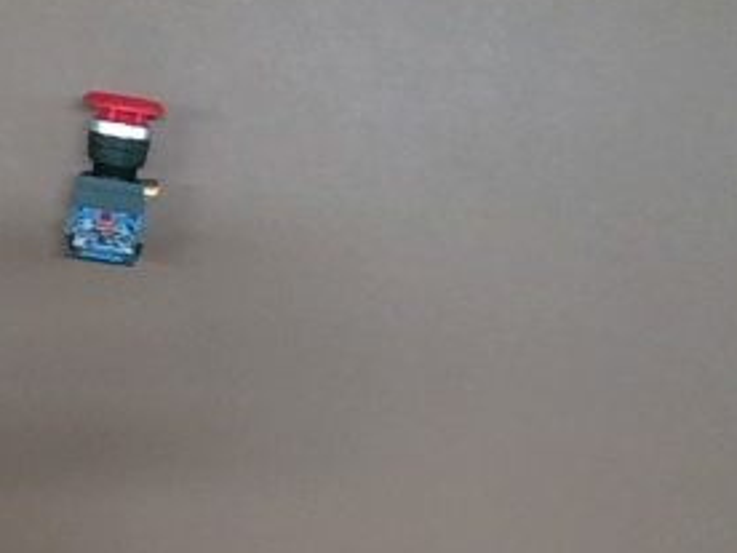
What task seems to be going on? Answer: The task isn't clear, but the camera may be viewing the lone item on the plain surface in order to pick it up.
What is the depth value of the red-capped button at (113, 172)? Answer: Roughly 49.2cm.
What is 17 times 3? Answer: It's 51.
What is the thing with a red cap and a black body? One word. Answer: Button
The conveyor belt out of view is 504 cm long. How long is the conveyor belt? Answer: The conveyor belt is 504 cm long.
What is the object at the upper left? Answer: It is a push-button switch with a red mushroom-shaped cap.
